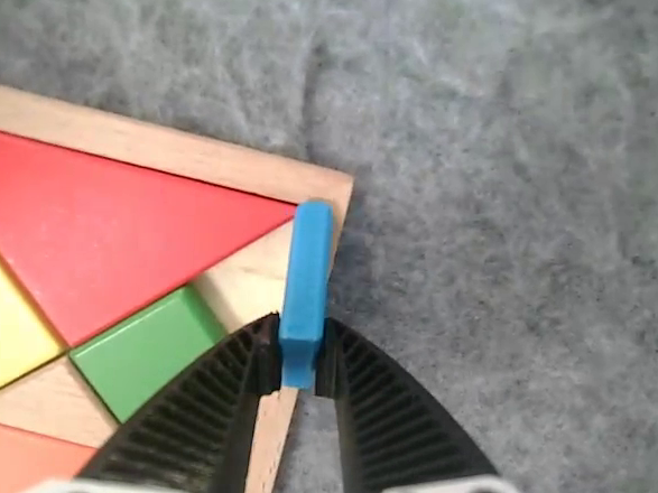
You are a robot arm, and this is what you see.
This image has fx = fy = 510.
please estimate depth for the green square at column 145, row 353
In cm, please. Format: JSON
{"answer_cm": 13.5}

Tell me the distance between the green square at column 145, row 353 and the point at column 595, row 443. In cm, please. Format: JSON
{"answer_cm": 13.3}

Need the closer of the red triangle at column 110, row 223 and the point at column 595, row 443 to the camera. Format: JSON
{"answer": "red triangle at column 110, row 223"}

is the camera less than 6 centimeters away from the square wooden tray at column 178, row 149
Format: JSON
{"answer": false}

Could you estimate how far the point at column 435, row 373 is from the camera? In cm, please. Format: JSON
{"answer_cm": 14.8}

